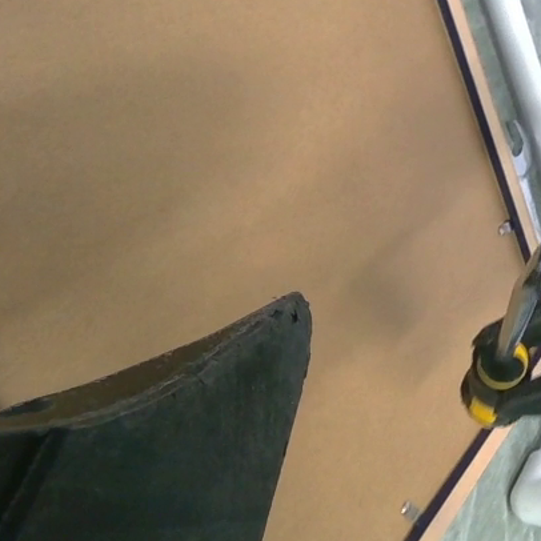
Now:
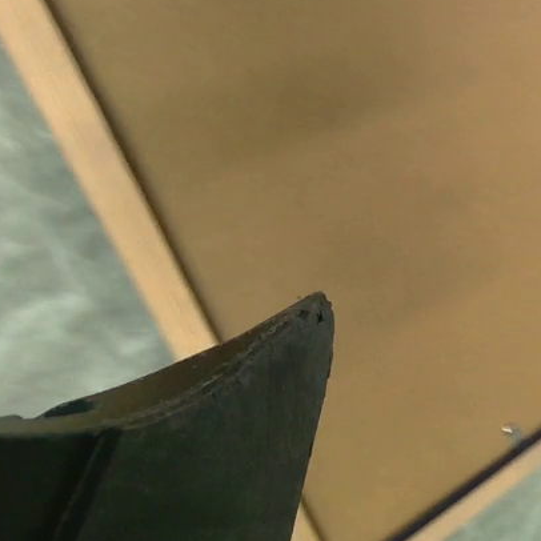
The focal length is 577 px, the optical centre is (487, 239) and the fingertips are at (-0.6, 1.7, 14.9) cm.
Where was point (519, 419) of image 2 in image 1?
[413, 495]
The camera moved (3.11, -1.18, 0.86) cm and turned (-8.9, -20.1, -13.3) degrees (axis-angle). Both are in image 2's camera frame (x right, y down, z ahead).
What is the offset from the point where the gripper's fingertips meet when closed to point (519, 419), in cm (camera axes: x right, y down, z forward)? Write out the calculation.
Same point in image 1: (413, 495)
Lens distortion: small
With the camera's turn undone = (413, 495) rotated by (8.9, 20.1, 13.3) degrees = (570, 395)
Parallax in x = 570 - 519 = 51 px
Pixels from centre = 570 - 487 = 83 px
Depth = (focal length × move right - pixels from centre × move ahead) / parallax = (577 × 3.11 - 83 × 0.86) / 51 = (1794.47 - 71.38) / 51 = 1723.09 / 51 = 33.8 cm
Right of the camera = (x - centre x) × depth / focal length = (519 - 487) × 33.8 / 577 = 1.9 cm
Down from the camera = (y - centre y) × depth / focal length = (419 - 239) × 33.8 / 577 = 10.5 cm
Offset = (right, down, depth) - fingertips = (1.9, 10.5, 33.8) - (-0.6, 1.7, 14.9) = (2.5, 8.8, 18.9) cm
Would closing now pinch that exact spot? no
